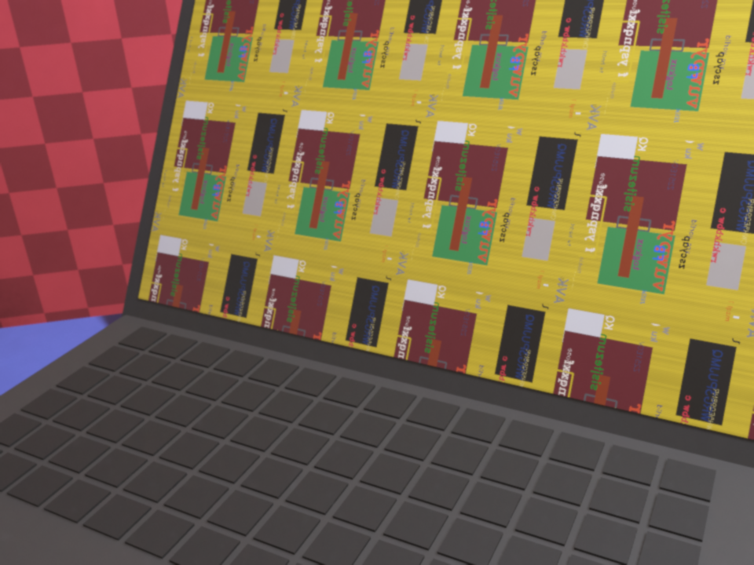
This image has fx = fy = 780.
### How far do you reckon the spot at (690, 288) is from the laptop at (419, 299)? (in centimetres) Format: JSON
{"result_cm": 10.6}

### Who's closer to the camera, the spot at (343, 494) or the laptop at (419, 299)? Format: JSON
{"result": "spot at (343, 494)"}

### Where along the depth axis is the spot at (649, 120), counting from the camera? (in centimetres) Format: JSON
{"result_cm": 29.4}

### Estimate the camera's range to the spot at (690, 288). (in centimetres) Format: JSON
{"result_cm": 28.3}

